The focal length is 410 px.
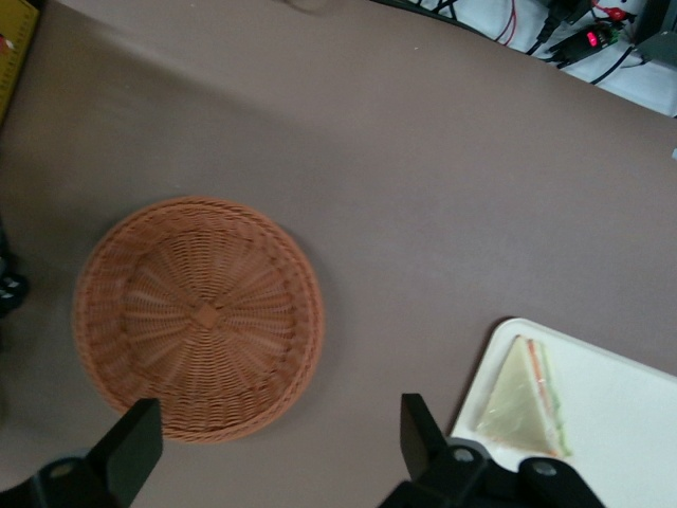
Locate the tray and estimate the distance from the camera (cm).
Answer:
(623,424), 55.8 cm

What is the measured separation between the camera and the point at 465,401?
1.803 feet

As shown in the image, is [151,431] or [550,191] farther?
[550,191]

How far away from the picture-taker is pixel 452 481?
9.4 cm

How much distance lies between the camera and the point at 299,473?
0.551 m

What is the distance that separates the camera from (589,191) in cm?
54.3

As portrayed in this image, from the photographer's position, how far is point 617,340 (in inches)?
21.81

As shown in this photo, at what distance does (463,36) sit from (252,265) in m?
0.402

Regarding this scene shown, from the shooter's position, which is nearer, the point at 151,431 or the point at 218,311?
the point at 151,431

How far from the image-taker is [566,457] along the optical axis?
1.830ft

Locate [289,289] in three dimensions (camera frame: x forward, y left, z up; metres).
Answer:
(0.523, 0.066, -0.038)

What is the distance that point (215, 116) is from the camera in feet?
1.718

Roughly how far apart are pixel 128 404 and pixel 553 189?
60.3 cm

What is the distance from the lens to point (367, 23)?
52.3 centimetres

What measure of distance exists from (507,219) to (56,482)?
0.540 metres

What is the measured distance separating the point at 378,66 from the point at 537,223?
29.4cm

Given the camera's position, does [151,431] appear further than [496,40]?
No

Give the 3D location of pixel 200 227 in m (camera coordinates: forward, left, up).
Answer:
(0.512, 0.176, 0.040)
